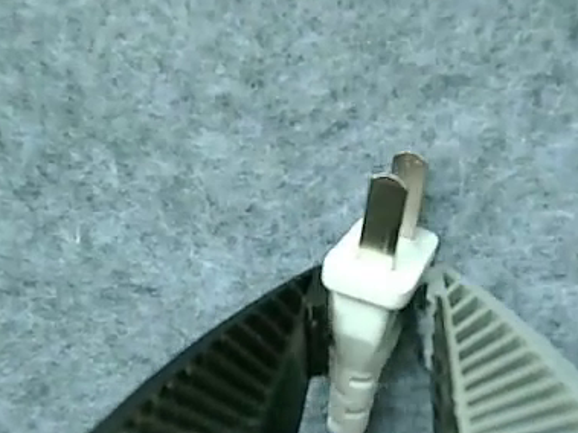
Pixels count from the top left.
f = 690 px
**Determine whether the spot at (519, 394) is positioned farther from the camera than the spot at (209, 90).**
no

**At what distance from the camera does the white plug seen at (386, 256) appear? Measure in mm. Reply in plain English.**
The distance between the lens and the white plug seen at (386, 256) is 117 millimetres.

**Give the depth of the carpet seen at (102, 51) relative to the camera. Measure in mm. Reply in plain English.**
The carpet seen at (102, 51) sits 130 millimetres from the camera.

